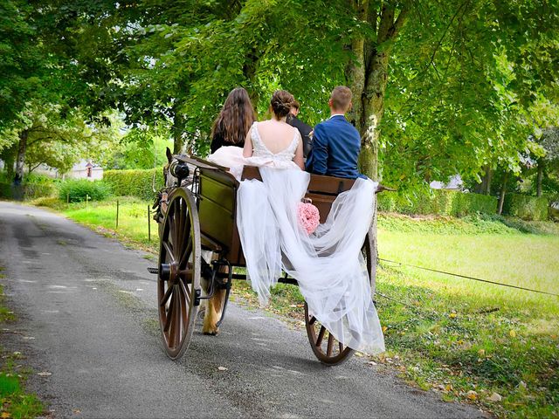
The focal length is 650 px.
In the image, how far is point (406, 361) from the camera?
6.23 meters

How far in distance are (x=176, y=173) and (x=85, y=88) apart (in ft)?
43.0

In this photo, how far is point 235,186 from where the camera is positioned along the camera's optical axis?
5.05 meters

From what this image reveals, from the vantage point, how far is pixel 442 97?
12.5m

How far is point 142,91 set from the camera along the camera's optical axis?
584 inches

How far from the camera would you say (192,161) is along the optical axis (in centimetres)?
532

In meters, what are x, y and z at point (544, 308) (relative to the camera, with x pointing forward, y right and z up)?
(9.16, 3.75, -1.40)

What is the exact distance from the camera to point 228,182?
5.07m

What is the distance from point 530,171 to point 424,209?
638cm

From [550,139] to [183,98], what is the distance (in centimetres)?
1971

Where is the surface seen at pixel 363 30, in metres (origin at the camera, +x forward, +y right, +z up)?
(10.04, 1.31, 2.78)

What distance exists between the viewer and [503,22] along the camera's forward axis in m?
8.30

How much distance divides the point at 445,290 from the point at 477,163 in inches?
221

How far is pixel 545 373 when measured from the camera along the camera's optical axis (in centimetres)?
580

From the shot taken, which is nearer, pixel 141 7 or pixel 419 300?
pixel 419 300

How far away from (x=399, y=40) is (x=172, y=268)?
32.2 feet

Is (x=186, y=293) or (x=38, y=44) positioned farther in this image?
(x=38, y=44)

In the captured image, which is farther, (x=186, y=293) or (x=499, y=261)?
(x=499, y=261)

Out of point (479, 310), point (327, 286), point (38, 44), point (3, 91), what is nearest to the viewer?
point (327, 286)

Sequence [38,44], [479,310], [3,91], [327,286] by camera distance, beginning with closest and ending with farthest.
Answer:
[327,286]
[479,310]
[3,91]
[38,44]

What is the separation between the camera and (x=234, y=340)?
634 centimetres

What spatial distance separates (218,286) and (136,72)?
10384 millimetres

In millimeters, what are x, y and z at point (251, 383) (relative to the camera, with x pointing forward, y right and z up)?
(4859, -207, -1308)
